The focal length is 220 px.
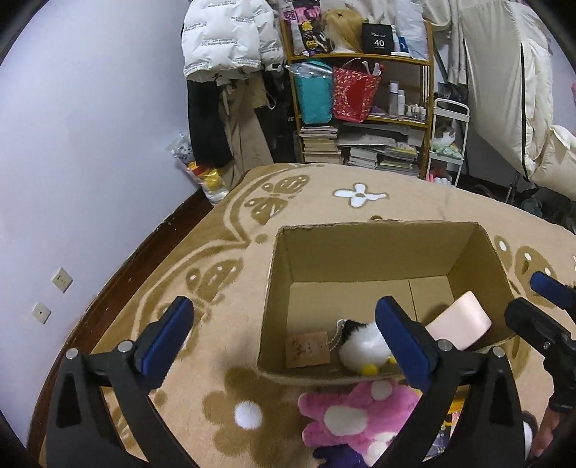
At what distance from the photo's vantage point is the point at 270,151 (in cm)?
114.2

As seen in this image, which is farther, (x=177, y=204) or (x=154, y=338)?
(x=177, y=204)

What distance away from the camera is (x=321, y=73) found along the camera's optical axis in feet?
2.625

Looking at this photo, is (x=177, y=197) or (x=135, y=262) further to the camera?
(x=177, y=197)

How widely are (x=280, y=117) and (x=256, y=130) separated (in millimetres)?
175

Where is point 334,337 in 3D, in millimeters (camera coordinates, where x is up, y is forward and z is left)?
(-120, 236, -58)

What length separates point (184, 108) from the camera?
98.9 cm

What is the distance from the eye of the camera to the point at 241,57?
611 mm

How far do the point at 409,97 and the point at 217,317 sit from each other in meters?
1.316

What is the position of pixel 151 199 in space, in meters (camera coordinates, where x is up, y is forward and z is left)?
(0.187, 1.000, 0.697)

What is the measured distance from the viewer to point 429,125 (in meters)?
0.794

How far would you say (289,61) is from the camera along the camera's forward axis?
80.3cm

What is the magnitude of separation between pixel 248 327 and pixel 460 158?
1.144 metres

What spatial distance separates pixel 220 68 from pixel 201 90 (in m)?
0.248

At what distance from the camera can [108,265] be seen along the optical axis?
0.828 m

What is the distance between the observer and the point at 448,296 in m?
0.241

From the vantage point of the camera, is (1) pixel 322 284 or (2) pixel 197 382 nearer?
(2) pixel 197 382
